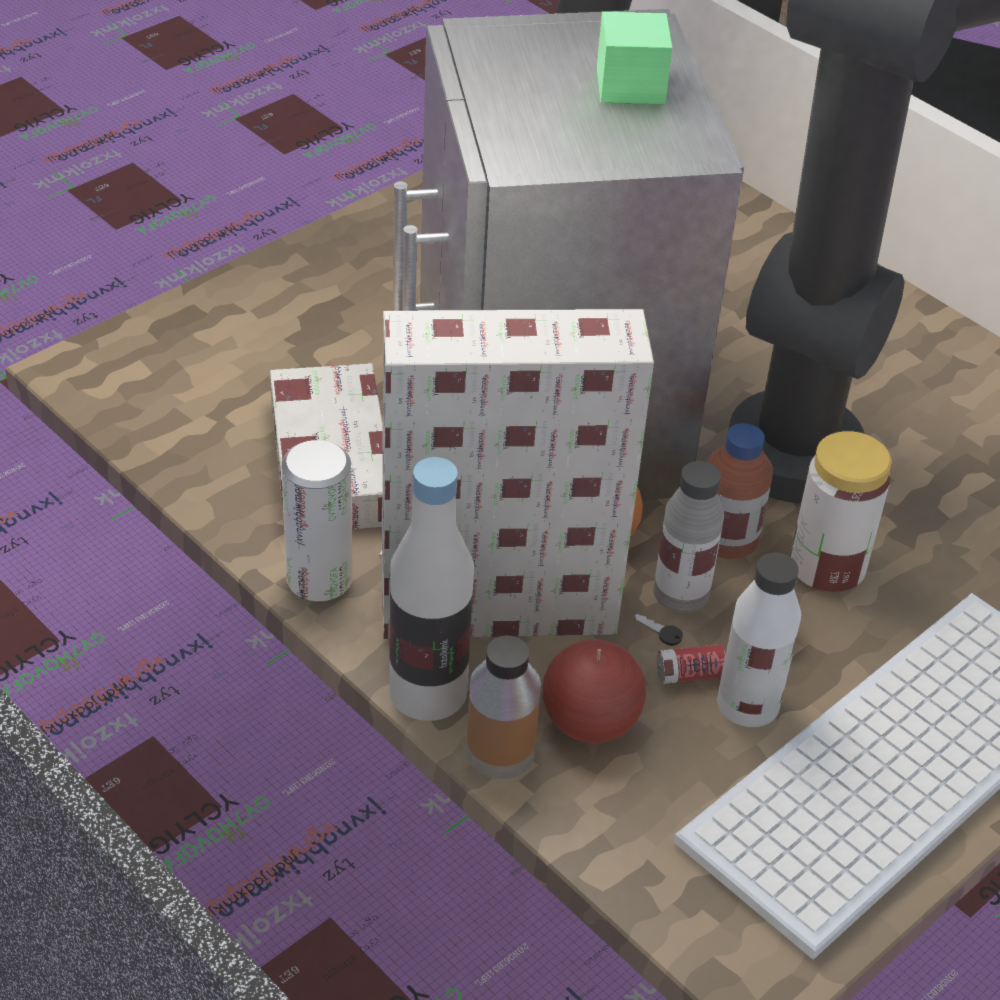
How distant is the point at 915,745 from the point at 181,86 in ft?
7.006

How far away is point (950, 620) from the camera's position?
4.941 ft

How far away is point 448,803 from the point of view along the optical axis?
2127mm

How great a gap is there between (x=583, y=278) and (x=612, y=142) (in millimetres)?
104

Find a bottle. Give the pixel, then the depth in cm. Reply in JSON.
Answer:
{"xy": [690, 540], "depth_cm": 145.9}

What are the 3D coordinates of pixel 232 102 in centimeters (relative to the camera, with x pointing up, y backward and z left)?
(66.2, -313.4, 44.6)

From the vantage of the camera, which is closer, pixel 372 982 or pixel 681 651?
pixel 681 651

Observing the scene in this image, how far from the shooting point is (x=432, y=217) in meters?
1.573

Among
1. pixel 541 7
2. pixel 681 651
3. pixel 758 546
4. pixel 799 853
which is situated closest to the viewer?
pixel 799 853

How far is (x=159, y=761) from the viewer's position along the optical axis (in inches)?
84.63

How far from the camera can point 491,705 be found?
1.335m

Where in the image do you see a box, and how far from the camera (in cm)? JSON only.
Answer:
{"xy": [522, 454], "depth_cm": 135.2}

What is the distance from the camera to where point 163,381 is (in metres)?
1.689

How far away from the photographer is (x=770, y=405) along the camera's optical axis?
159.4 cm

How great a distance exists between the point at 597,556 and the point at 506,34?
0.429m

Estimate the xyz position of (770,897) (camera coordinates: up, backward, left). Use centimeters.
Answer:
(-27.7, -130.9, -18.8)

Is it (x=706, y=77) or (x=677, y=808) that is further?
(x=706, y=77)

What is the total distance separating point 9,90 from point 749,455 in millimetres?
2025

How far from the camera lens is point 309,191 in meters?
2.962
